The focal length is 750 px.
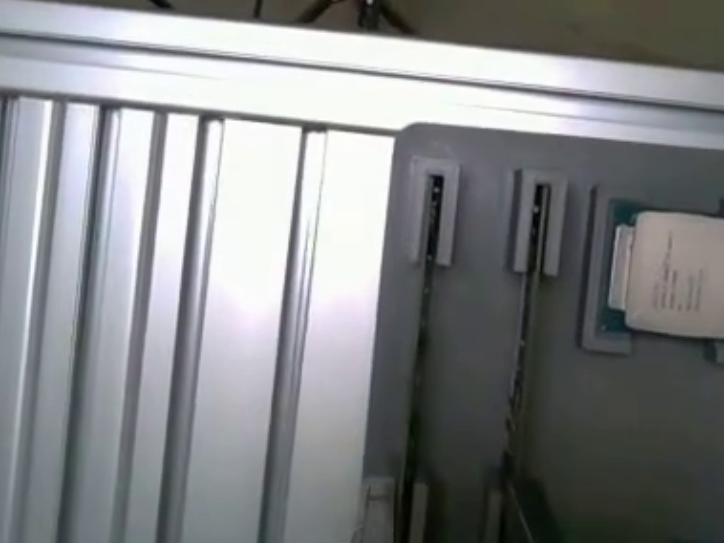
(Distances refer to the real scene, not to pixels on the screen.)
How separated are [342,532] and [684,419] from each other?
134mm

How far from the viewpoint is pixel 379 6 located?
742mm

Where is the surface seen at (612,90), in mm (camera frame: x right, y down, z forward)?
(94, -67, 274)

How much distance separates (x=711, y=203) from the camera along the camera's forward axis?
264 millimetres

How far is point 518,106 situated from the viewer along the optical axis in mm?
279

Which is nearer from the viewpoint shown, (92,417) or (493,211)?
(493,211)

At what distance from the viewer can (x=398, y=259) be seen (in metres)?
0.277

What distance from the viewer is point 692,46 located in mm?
1099

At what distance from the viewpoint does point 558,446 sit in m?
0.278

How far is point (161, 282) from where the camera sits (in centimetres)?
29.3

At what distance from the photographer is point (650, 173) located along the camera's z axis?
0.871 ft

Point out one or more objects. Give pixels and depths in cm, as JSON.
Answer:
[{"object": "grey parts tray", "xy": [702, 480], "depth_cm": 27.5}, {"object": "processor", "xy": [684, 274], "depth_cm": 25.6}]

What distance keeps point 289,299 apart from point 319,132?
0.065 metres

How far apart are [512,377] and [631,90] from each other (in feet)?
0.378

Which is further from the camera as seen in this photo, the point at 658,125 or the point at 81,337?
the point at 81,337

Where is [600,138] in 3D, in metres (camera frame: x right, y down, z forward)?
(0.087, -0.048, 0.268)

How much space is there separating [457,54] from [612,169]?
0.071 meters

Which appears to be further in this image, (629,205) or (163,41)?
(163,41)
